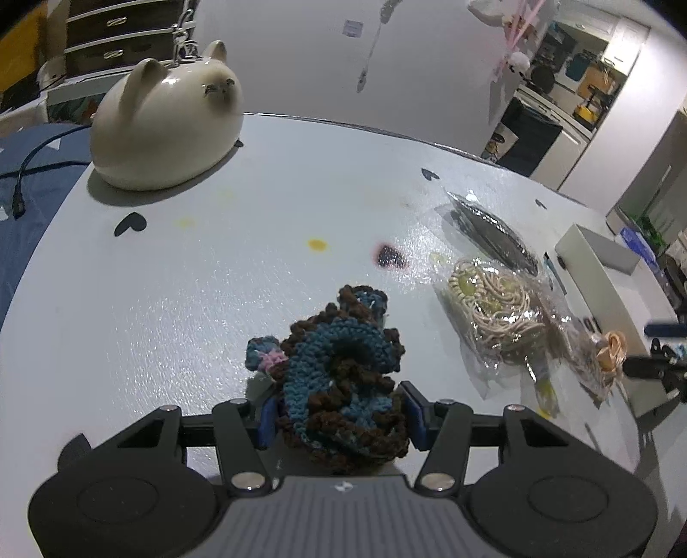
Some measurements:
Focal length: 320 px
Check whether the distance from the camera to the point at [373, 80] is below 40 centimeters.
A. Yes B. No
B. No

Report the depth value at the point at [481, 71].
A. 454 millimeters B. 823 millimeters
B. 823 millimeters

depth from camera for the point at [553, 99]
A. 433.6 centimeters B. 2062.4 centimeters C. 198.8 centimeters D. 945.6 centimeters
C. 198.8 centimeters

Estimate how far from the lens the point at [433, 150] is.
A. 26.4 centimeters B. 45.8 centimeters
B. 45.8 centimeters

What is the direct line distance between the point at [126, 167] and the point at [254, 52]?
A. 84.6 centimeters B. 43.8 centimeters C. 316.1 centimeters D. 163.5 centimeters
A. 84.6 centimeters

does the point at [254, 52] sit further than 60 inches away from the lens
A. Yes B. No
B. No

